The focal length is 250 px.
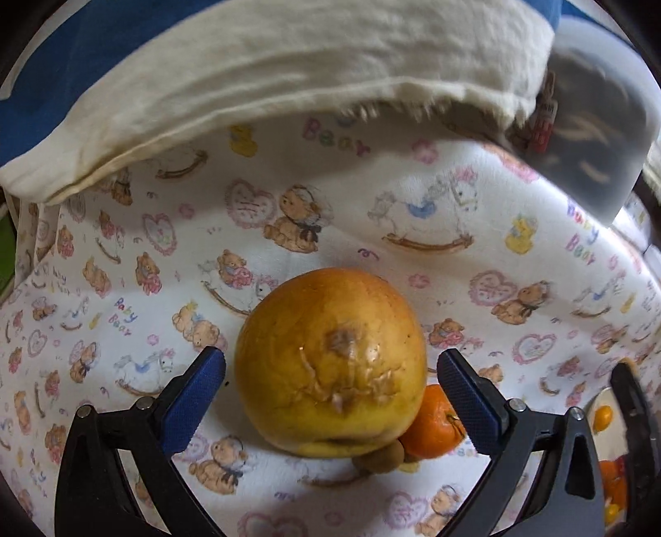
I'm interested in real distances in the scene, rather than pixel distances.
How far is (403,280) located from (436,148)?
0.217ft

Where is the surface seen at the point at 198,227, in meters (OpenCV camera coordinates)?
(-0.075, -0.028, 0.130)

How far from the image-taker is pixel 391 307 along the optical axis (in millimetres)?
90

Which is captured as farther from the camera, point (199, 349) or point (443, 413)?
point (199, 349)

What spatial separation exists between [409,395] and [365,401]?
0.02m

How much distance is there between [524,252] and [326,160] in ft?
0.32

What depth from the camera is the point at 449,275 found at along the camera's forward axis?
0.11m

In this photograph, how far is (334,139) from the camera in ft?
0.29

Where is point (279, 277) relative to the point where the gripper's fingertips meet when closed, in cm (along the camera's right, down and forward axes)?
(-2.7, -3.4, 0.8)

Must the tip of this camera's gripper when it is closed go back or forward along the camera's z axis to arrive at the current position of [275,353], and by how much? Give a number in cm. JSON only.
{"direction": "back", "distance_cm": 5.1}

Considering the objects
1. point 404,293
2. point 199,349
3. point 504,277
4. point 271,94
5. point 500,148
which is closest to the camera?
point 271,94

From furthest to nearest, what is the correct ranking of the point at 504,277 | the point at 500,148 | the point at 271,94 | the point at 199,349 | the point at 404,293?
the point at 199,349 > the point at 404,293 > the point at 504,277 > the point at 500,148 > the point at 271,94

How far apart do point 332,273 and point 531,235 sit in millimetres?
92

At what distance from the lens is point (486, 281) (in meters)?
0.11

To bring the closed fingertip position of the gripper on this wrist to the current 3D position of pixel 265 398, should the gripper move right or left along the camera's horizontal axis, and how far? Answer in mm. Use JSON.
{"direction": "left", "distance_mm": 21}

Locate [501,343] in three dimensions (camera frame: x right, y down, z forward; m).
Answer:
(0.110, 0.043, 0.131)

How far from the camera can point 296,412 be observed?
7.1 centimetres

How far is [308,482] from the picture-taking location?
0.10m

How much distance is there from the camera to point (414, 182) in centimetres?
9.1

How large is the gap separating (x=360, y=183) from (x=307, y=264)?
0.174 ft

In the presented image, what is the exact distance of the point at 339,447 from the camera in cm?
9.2

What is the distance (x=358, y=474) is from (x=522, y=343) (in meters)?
0.13

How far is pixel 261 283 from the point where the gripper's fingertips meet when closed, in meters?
0.05

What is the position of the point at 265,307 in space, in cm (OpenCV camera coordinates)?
(-2.5, 1.2, 9.6)

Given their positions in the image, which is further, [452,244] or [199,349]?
[199,349]

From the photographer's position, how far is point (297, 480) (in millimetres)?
104

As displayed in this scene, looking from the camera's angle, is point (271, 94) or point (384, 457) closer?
point (271, 94)
